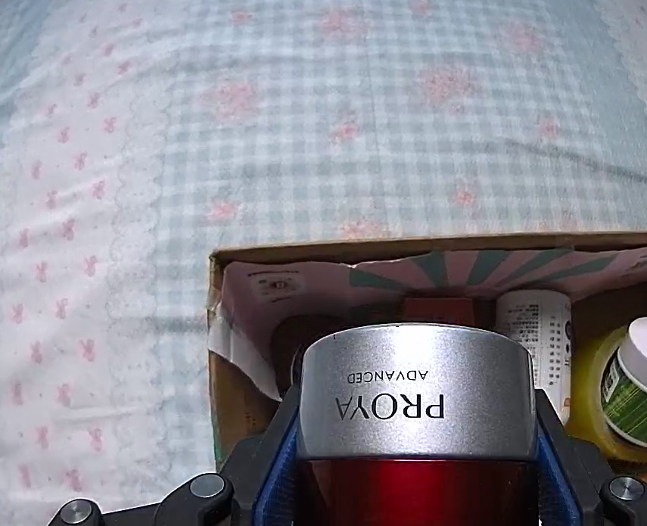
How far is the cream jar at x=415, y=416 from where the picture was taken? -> Roughly 7.2 centimetres from the viewpoint.
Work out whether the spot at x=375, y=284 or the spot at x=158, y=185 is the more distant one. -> I think the spot at x=158, y=185.
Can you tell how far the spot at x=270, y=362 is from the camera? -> It's 27.2 centimetres away.
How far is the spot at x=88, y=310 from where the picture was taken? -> About 30.2 centimetres.
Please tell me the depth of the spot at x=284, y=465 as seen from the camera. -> Depth: 8.5 centimetres.
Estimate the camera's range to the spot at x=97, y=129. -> 34.9 centimetres from the camera.
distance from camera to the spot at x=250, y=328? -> 24.3 centimetres, roughly.
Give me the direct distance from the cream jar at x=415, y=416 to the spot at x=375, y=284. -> That's roughly 17.4 centimetres.
